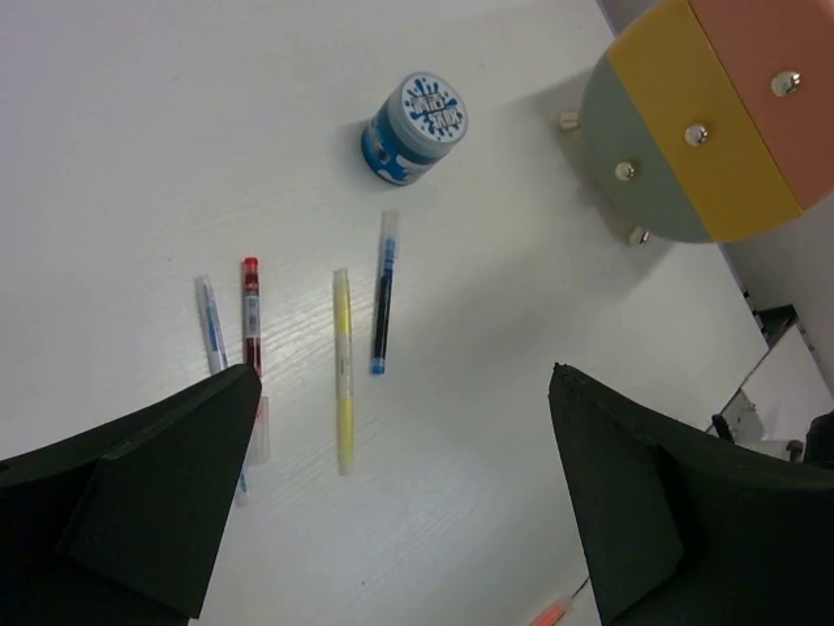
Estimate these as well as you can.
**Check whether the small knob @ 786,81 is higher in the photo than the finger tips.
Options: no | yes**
yes

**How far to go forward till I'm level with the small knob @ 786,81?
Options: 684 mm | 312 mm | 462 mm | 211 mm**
312 mm

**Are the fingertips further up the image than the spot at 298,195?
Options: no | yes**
no

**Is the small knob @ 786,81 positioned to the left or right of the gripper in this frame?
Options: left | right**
right

